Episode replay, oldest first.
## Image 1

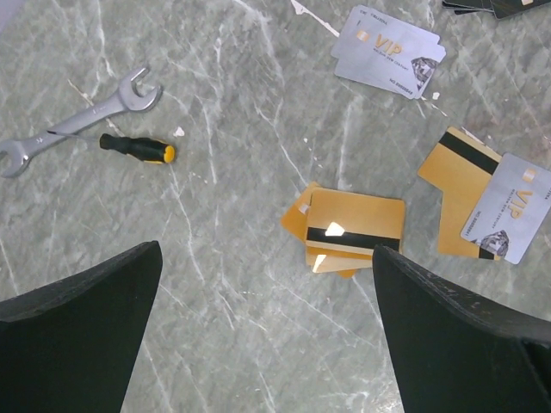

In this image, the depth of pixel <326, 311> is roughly 0.356 m.
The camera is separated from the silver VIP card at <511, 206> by 0.323 m.
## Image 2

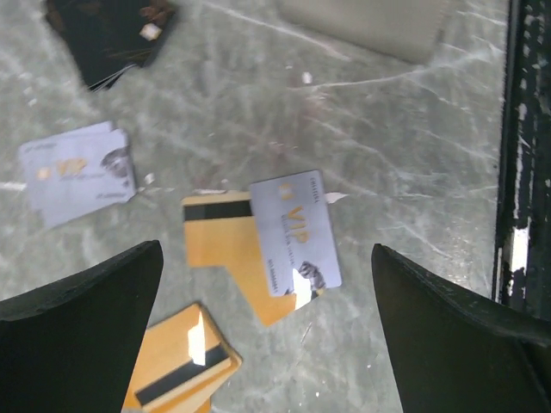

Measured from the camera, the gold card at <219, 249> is 0.284 m away.
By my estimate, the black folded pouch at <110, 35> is 0.288 m from the camera.
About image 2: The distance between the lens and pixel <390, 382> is 0.266 m.
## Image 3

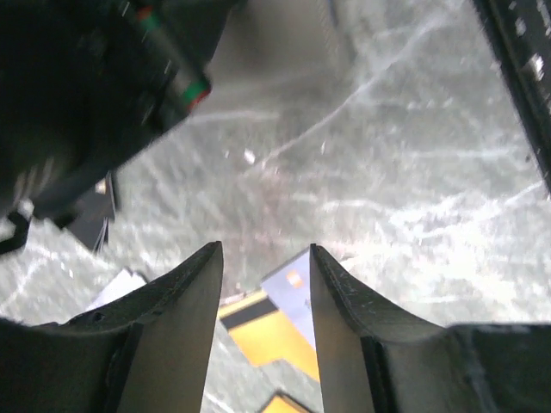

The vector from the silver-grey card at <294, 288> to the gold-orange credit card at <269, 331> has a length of 0.047 m.
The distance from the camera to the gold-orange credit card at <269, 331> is 0.270 m.
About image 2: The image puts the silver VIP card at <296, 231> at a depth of 0.272 m.
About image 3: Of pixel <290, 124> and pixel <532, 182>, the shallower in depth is pixel <532, 182>.
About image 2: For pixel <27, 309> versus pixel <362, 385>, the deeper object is pixel <362, 385>.
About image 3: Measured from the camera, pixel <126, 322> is 0.072 m away.
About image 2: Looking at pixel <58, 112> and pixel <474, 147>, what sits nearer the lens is pixel <474, 147>.
